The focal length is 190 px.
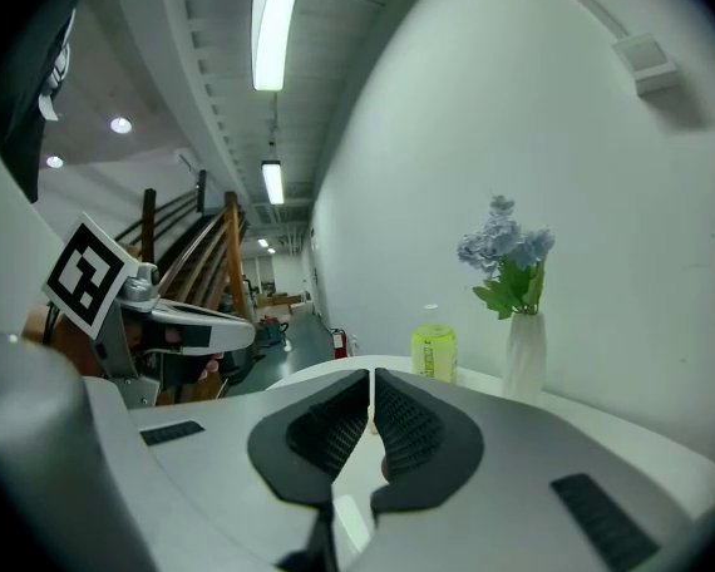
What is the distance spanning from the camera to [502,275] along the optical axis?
215mm

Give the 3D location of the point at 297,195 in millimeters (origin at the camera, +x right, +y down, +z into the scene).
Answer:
(-1090, -1619, 3149)

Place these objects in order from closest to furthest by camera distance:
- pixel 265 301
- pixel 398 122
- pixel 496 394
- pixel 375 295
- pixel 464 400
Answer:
pixel 464 400 < pixel 496 394 < pixel 398 122 < pixel 375 295 < pixel 265 301

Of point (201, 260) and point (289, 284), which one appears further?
point (289, 284)

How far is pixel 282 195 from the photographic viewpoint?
8.389 ft

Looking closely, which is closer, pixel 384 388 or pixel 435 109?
pixel 384 388

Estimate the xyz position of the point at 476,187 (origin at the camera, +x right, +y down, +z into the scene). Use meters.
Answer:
(0.299, -0.251, 0.394)

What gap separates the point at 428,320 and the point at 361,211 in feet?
3.027

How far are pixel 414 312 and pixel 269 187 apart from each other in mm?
2459

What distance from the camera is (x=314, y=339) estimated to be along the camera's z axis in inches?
123.59

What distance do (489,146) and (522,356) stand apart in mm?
460

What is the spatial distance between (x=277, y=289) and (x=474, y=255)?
14.317 ft

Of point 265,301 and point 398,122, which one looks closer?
point 398,122

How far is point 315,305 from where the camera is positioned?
422.2cm

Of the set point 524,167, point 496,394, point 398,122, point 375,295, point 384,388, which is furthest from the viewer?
point 375,295

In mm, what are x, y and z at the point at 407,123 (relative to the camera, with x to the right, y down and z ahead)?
(182, -633, 580)

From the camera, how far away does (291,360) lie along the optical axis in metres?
2.397

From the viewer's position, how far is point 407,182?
663mm

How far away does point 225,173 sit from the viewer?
1.970 meters

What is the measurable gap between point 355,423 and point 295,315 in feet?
14.285

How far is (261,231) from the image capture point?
12.844 feet

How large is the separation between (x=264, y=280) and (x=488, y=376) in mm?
4410

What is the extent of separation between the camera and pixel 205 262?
166.8cm
